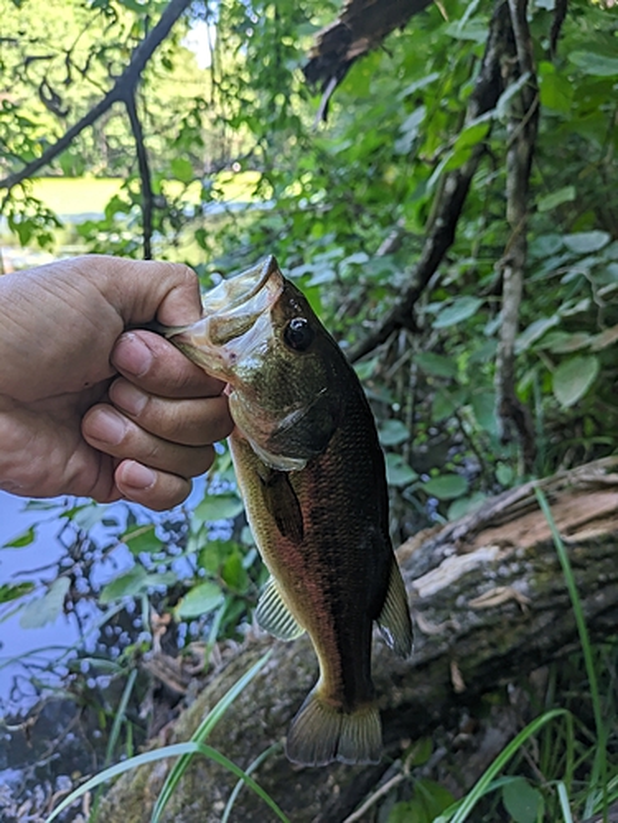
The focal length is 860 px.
distance from camera to the tree branch located at (142, 173)? A rough figure will do. Write numbers in words.
Nine hundred ninety-six millimetres.
